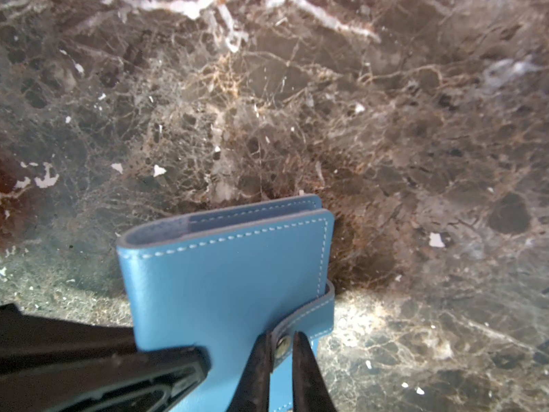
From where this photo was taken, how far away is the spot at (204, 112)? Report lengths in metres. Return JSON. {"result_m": 0.124}
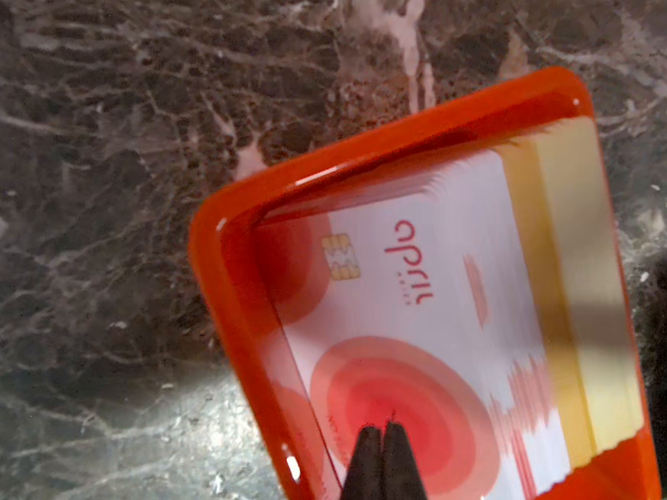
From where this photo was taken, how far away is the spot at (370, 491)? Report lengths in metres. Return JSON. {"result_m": 0.077}
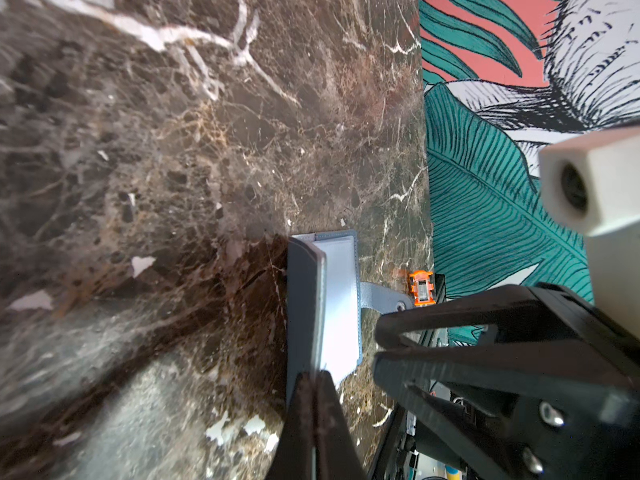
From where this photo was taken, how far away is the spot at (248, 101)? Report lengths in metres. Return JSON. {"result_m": 0.134}
